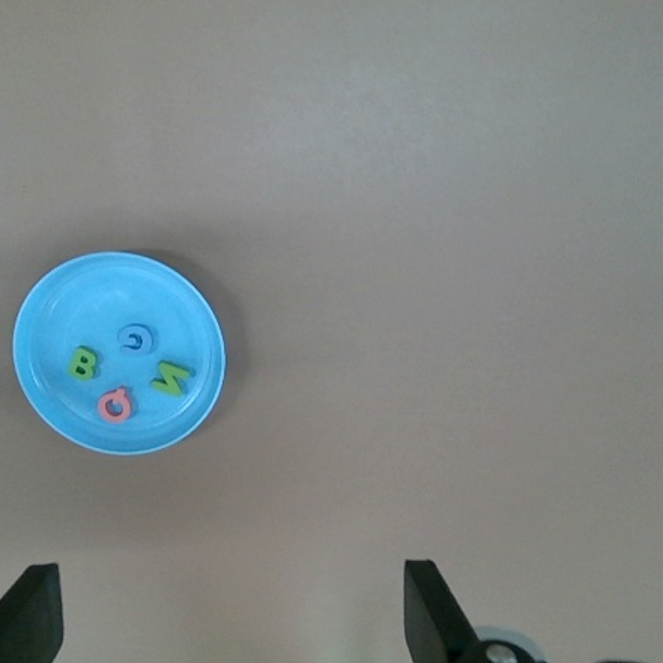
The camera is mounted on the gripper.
Operator: What is the current distance between the fingertips and the blue plate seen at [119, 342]?
Robot: around 42.3 cm
